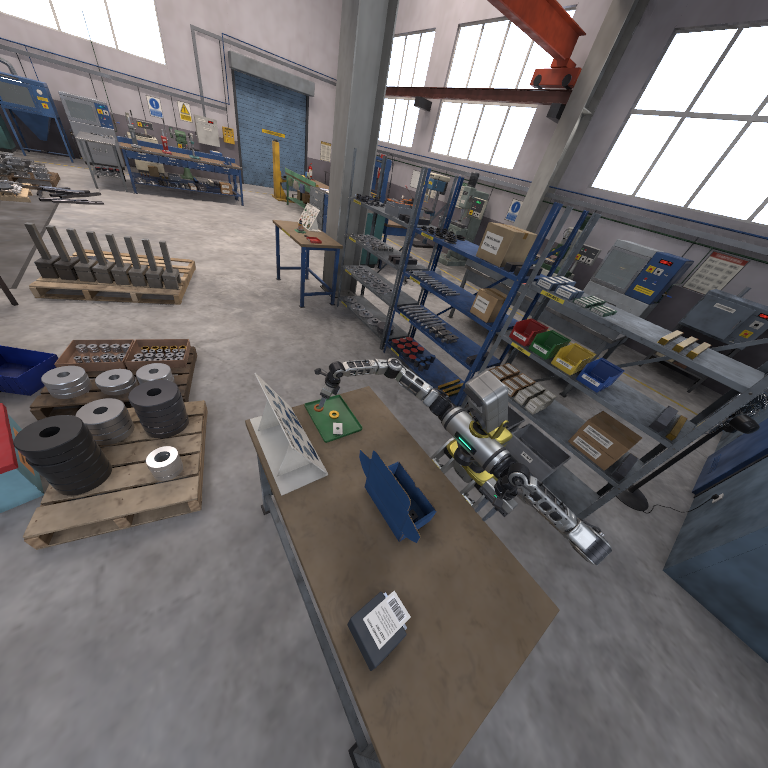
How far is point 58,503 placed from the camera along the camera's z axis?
1.45 meters

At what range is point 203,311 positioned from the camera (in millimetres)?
3328

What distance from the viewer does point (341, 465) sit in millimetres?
1202

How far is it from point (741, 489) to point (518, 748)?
7.971ft

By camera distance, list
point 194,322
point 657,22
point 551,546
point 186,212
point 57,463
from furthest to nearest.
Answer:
point 186,212
point 657,22
point 194,322
point 551,546
point 57,463

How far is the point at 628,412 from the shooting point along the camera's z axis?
5.391 feet

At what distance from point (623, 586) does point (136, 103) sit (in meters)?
14.03

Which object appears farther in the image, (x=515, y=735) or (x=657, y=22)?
(x=657, y=22)

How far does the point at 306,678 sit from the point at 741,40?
839.0cm

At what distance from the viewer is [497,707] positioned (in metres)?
1.31

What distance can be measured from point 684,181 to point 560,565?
250.01 inches

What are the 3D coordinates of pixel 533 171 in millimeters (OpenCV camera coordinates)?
(3258, -4631, 6091)

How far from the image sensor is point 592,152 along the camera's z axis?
5246 millimetres

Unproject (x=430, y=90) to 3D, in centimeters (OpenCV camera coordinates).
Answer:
(120.4, -759.7, 723.5)

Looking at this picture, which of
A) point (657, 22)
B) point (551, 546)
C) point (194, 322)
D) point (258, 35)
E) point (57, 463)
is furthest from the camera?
point (258, 35)

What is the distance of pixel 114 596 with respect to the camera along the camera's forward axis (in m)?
1.32

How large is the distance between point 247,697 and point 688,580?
2747 mm

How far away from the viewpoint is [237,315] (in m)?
3.42

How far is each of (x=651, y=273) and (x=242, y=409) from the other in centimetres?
614.6

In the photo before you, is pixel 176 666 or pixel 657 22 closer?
pixel 176 666

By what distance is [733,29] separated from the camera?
385.6 cm

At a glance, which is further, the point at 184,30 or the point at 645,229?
the point at 184,30

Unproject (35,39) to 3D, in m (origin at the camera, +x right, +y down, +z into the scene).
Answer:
(-8.192, -8.098, 6.570)
